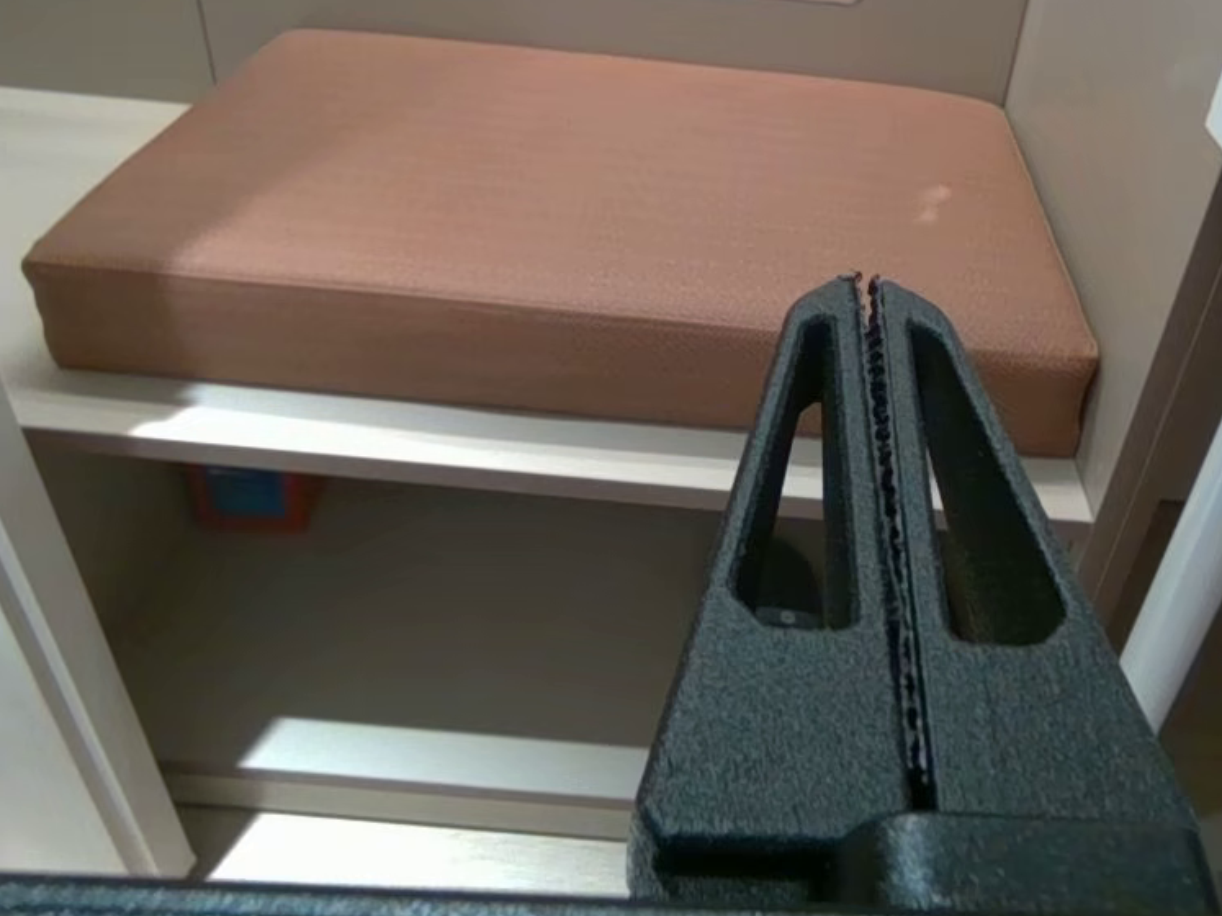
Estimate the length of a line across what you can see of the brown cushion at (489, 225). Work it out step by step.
Physical span ~ 66.4 cm
Opposite edges: (94, 189), (1070, 279)
Span in the image = sqrt((1070 - 94)**2 + (279 - 189)**2) = 980 px
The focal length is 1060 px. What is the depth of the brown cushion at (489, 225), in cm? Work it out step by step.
Depth = focal length * physical span / span in the image = 1060 * 66.4 / 980 = 71.8 cm
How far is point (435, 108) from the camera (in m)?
0.86
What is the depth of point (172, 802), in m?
0.89
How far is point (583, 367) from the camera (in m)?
0.67
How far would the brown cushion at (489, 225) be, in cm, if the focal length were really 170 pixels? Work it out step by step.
Depth = focal length * physical span / span in the image = 170 * 66.4 / 980 = 11.5 cm
